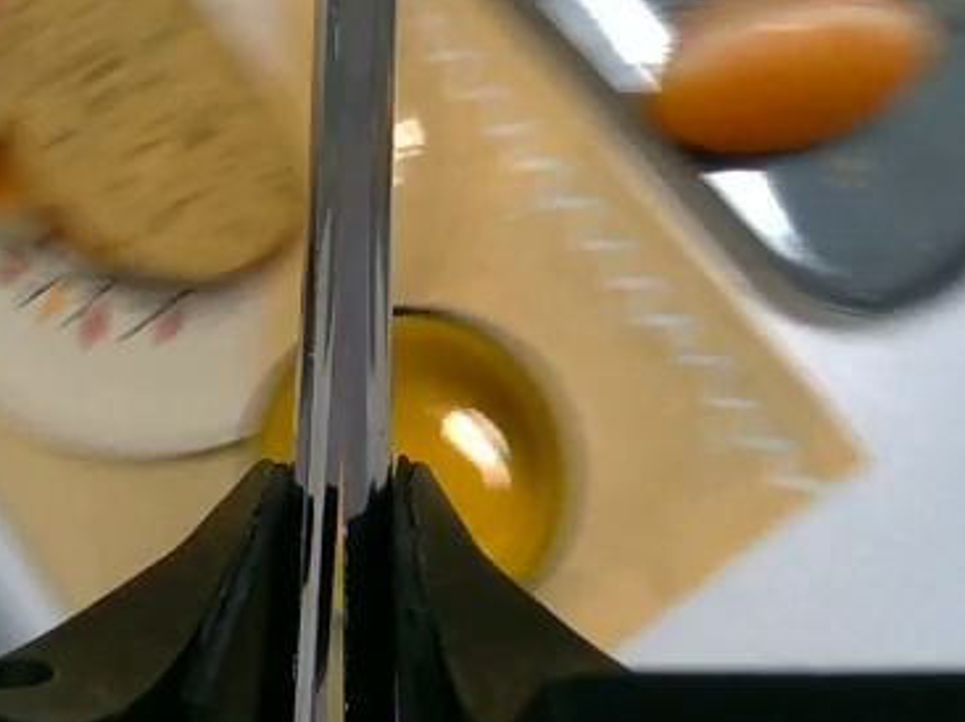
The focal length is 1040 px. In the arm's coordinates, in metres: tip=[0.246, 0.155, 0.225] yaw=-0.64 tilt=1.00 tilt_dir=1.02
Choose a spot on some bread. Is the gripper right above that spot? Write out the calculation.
Bread: pixel (143, 138)
Where the gripper would land: (451, 487)
Error right in the image ~ -0.102 m
Error up in the image ~ 0.117 m
Image right, in the arm's axes = (cos(yaw), sin(yaw)) = (cos(-0.64), sin(-0.64)) = (0.802, -0.597)
Image up, in the arm's axes = (-sin(yaw), cos(yaw)) = (0.597, 0.802)
Move = error right * image right + error up * image up = -0.102 * (0.802, -0.597) + 0.117 * (0.597, 0.802) = (-0.012, 0.155) m
Target = tip + move = (0.246, 0.155) + (-0.012, 0.155) = (0.234, 0.310) m
Distance to move = sqrt((-0.012)**2 + 0.155**2) = 0.155 m
Lined up (within 0.02 m)? 0.155 >= 0.02, so no
